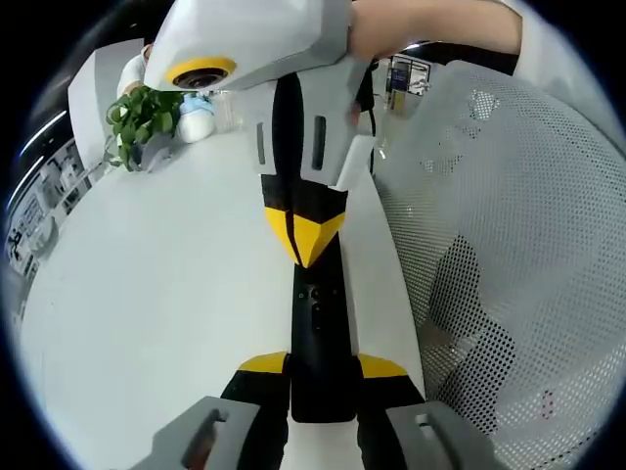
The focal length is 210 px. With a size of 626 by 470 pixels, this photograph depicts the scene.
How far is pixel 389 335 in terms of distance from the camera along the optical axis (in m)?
0.133

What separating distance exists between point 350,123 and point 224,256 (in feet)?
0.533

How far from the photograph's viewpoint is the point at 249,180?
274 millimetres

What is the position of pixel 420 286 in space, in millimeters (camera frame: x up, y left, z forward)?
(-34, -92, 181)

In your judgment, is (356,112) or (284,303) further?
(284,303)

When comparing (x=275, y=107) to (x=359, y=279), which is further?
(x=359, y=279)

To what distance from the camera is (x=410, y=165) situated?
0.219 m

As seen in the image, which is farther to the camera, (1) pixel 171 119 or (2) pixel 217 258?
(1) pixel 171 119

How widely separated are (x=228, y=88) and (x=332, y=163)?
2.96 inches

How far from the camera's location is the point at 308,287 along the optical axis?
145 mm

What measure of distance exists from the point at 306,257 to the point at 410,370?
107 millimetres

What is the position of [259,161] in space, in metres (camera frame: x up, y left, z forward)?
(0.056, 0.040, 0.116)

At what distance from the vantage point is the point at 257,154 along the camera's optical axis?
115 mm

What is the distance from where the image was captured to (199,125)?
41.9 centimetres

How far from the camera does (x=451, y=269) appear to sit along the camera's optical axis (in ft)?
0.512

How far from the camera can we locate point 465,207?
0.150 metres

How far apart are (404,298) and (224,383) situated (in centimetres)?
14.9

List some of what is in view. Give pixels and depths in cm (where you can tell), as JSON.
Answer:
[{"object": "black remote control", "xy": [320, 343], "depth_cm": 11.8}, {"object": "white bottle-like container", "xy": [196, 117], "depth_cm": 39.9}, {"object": "white worktop", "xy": [157, 294], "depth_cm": 15.0}, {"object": "small potted green plant", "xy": [142, 117]}, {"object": "white perforated chair", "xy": [509, 255]}]
